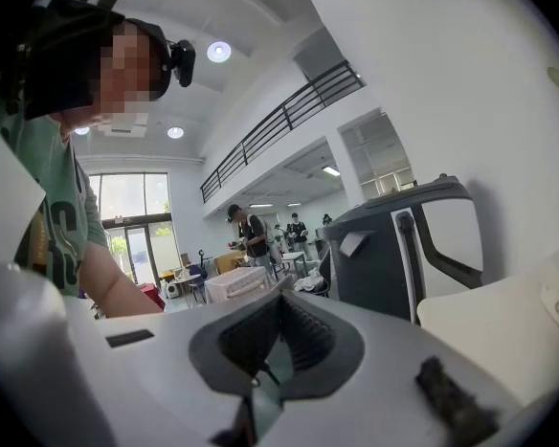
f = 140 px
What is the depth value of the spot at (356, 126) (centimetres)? Approx. 200.9 cm
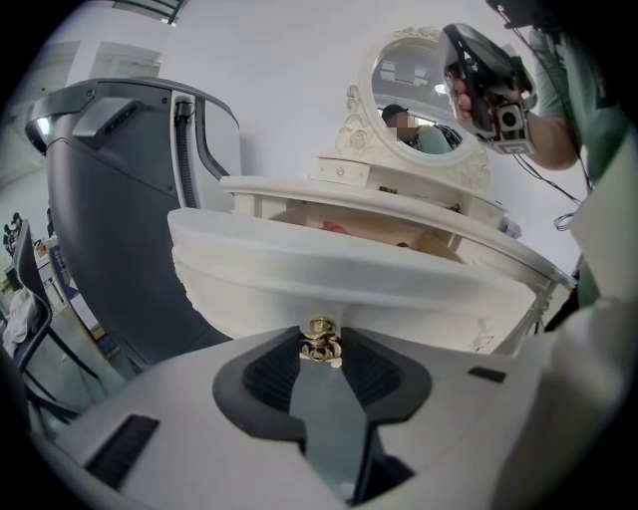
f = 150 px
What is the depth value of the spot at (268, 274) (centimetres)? Approx. 9.4 cm
